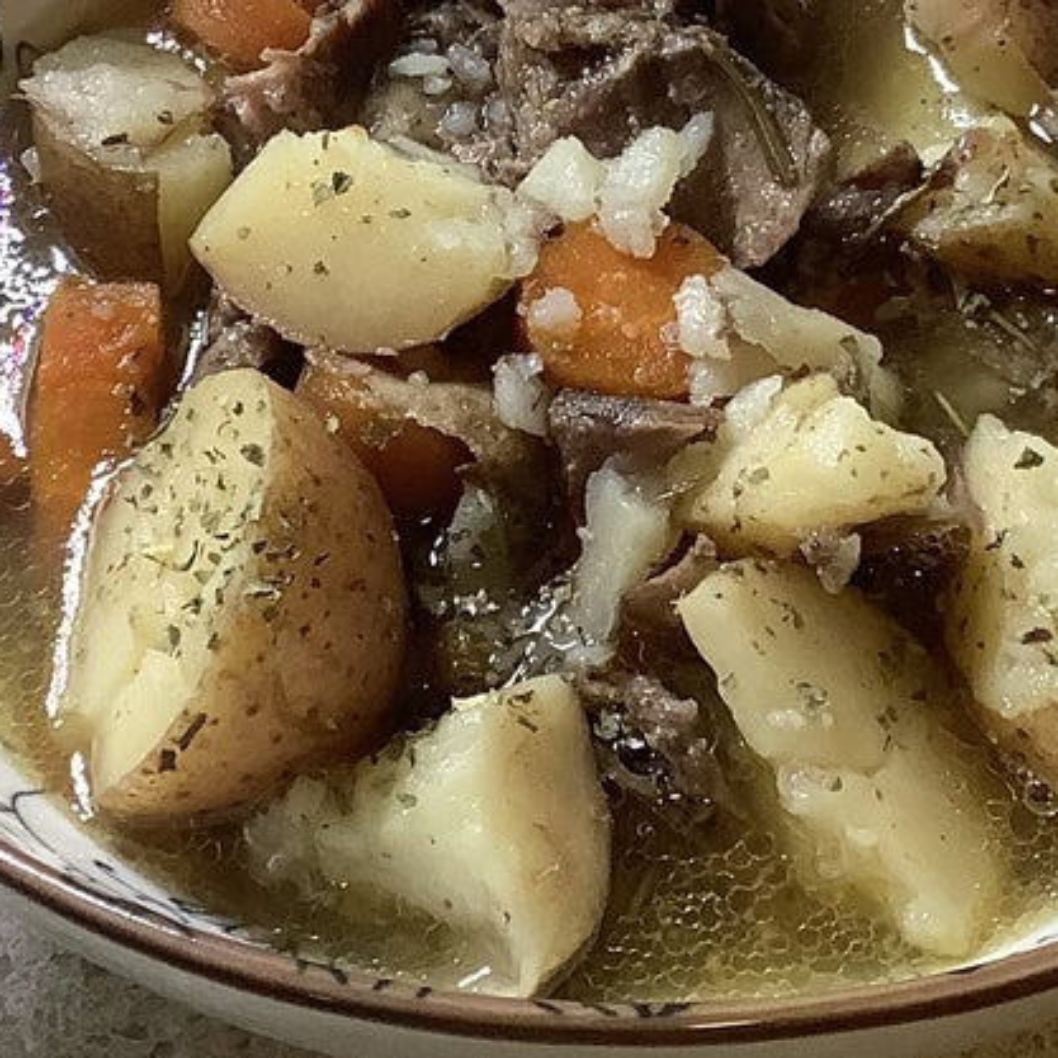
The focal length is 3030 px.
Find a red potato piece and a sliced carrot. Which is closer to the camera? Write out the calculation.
Red potato piece: at (234, 607), depth: about 27.4 cm
Sliced carrot: at (87, 394), depth: about 31.1 cm
Compare the depths: 27.4 < 31.1
Closer to the camera: red potato piece
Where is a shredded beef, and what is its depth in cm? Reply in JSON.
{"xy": [660, 82], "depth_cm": 32.4}
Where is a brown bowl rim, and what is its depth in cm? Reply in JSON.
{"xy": [805, 1008], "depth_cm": 24.2}
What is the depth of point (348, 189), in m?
0.308
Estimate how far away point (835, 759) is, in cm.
28.1
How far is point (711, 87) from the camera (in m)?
0.325
